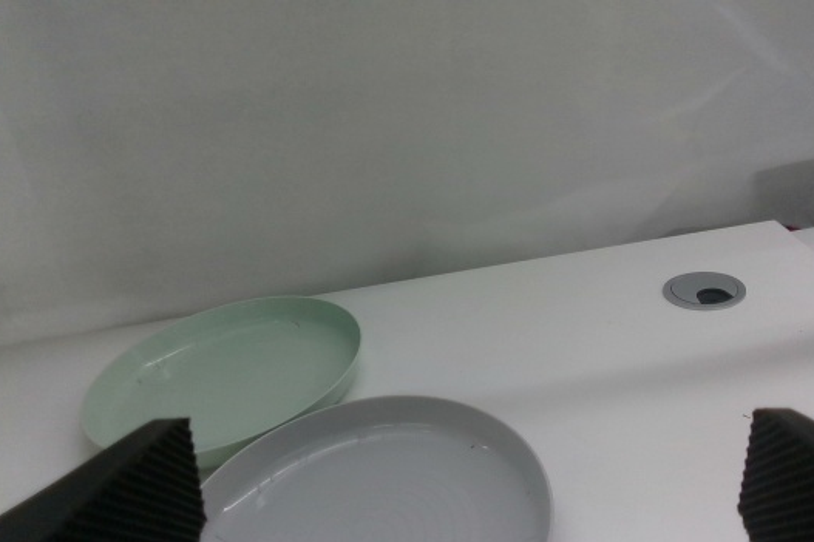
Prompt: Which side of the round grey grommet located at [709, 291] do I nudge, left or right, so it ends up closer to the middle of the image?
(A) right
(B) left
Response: (A)

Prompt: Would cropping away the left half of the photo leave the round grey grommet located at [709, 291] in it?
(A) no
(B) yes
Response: (B)

